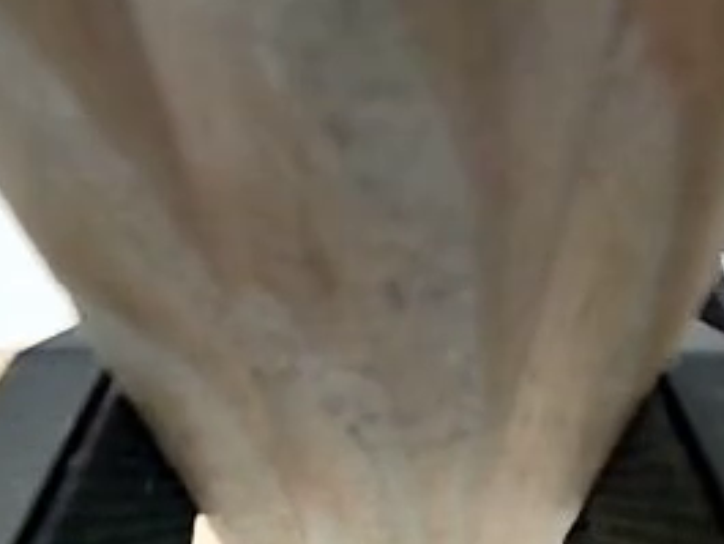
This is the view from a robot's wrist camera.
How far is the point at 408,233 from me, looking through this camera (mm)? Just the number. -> 52
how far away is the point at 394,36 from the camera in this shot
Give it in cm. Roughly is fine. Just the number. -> 4
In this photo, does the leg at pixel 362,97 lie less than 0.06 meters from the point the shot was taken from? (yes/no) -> yes
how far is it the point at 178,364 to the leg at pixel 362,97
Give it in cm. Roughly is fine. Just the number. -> 3
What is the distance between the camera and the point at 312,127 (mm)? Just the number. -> 46
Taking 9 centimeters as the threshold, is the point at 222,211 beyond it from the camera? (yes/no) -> no
